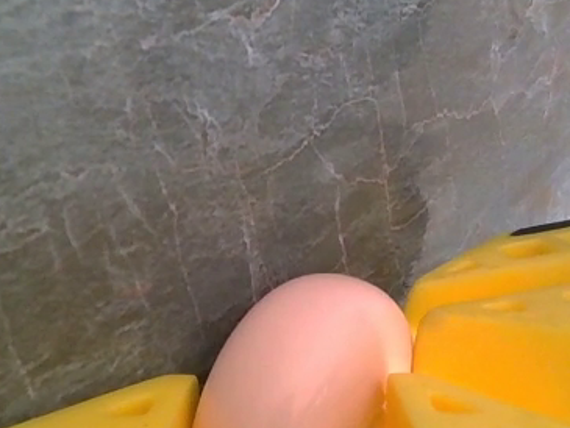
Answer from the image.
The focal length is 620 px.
Find the distance between pixel (x=86, y=160) and the camera. Round it. Spell it out.

seven centimetres

Let me check the distance from pixel (x=169, y=131) to the case at (x=292, y=410). Round it. Spell it out.

four centimetres

If I'm looking through this camera, how far away is the case at (x=292, y=410)? Round it. Spell it out.

eight centimetres

3.5 centimetres: is pixel (x=185, y=205) farther than that from the camera? Yes or no?

yes

